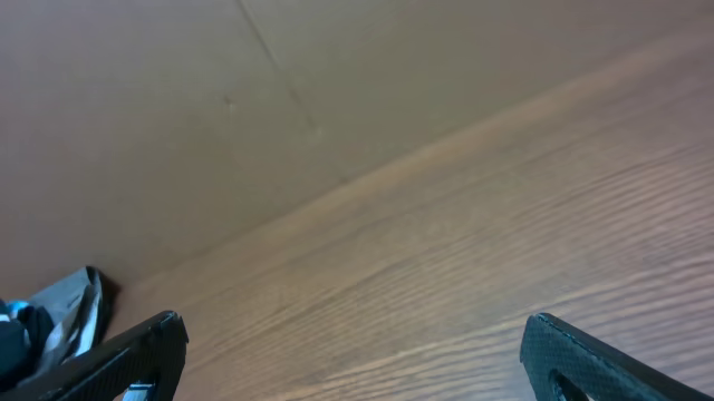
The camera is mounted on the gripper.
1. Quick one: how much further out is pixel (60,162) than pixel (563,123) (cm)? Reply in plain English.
Pixel (60,162) is farther from the camera than pixel (563,123) by 13.8 centimeters.
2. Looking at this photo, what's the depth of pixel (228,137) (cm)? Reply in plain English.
Seen from the camera, pixel (228,137) lies at a depth of 60.8 centimeters.
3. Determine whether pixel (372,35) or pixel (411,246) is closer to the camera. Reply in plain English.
Of pixel (372,35) and pixel (411,246), nearest the camera position is pixel (411,246).
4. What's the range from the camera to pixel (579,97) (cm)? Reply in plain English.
Pixel (579,97) is at a depth of 51.4 centimeters.
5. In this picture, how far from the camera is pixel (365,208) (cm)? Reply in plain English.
Seen from the camera, pixel (365,208) lies at a depth of 56.3 centimeters.
